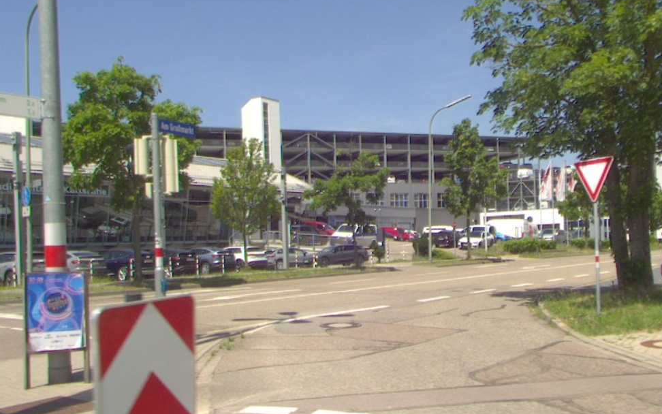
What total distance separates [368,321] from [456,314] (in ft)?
7.69

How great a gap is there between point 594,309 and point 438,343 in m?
4.00

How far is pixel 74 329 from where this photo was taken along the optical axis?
25.7 ft

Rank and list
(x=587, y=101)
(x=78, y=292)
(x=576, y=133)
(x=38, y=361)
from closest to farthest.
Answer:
(x=78, y=292), (x=38, y=361), (x=576, y=133), (x=587, y=101)

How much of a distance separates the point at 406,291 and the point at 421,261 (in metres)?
19.1

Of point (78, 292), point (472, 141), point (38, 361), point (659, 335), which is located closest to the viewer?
point (78, 292)

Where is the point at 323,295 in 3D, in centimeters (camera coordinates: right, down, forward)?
(-22, 261, 2050)

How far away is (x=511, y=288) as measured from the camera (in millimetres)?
21754

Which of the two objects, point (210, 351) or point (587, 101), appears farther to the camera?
point (587, 101)

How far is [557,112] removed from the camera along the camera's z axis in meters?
17.9

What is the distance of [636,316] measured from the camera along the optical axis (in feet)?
36.9

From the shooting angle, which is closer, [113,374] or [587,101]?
[113,374]

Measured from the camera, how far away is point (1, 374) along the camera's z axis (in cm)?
845

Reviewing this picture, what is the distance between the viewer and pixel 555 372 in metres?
7.79

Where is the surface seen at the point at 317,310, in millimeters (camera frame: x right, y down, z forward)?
(-323, 2397, 16029)

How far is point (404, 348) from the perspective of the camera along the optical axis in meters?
9.88

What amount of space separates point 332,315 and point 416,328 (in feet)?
9.79

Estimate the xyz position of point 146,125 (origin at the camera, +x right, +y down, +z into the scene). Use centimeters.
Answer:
(-729, -306, 2719)

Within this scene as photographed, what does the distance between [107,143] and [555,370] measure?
18.2 m

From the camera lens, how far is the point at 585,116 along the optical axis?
12900mm

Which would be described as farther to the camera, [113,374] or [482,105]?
[482,105]

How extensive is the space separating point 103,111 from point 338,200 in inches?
522

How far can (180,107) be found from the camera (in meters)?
24.7
